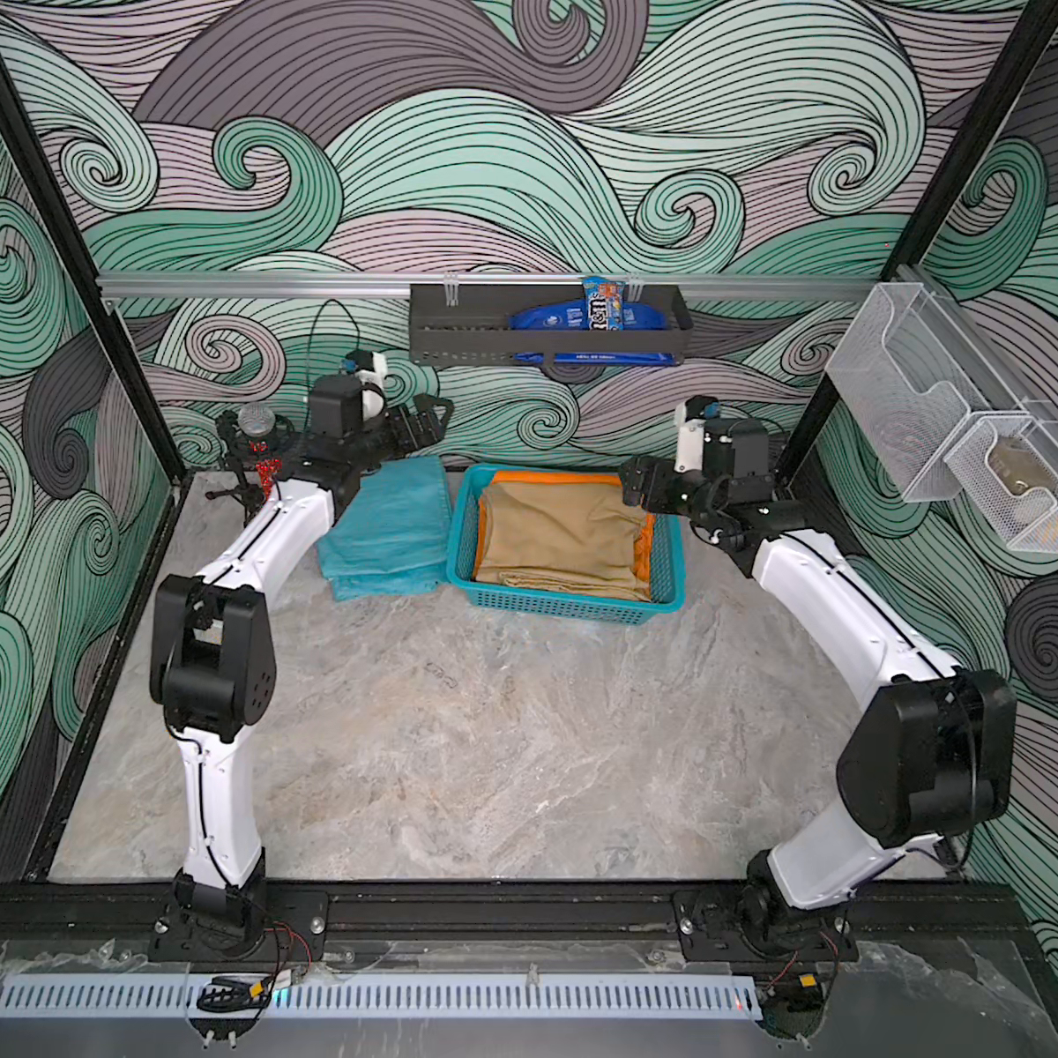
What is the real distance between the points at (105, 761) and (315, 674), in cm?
30.1
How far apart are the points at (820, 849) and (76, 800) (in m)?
0.874
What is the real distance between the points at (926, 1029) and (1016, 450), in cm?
64.1
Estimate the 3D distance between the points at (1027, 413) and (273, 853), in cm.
102.8
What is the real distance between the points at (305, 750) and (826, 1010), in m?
0.675
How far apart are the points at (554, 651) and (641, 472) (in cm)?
33.5
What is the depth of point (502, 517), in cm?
101.8
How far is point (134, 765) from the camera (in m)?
0.876
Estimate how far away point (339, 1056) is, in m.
0.675
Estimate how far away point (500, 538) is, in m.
0.997
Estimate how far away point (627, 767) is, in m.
0.874
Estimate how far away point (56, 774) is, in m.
0.908
